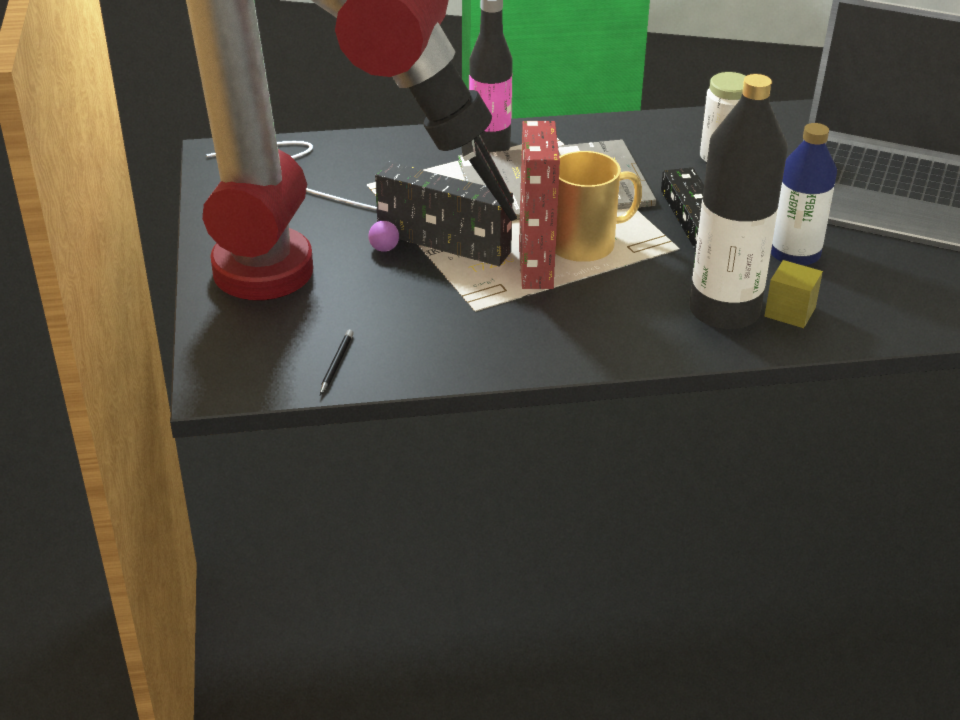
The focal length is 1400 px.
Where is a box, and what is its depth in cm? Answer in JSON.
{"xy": [443, 213], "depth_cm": 179.1}
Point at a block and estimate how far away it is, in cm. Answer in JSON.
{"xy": [793, 293], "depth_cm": 168.7}
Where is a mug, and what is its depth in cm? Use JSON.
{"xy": [590, 205], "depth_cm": 176.0}
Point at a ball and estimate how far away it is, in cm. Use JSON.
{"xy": [383, 236], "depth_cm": 180.4}
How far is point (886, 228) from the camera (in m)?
1.861
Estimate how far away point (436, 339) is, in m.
1.686
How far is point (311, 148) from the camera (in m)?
2.026
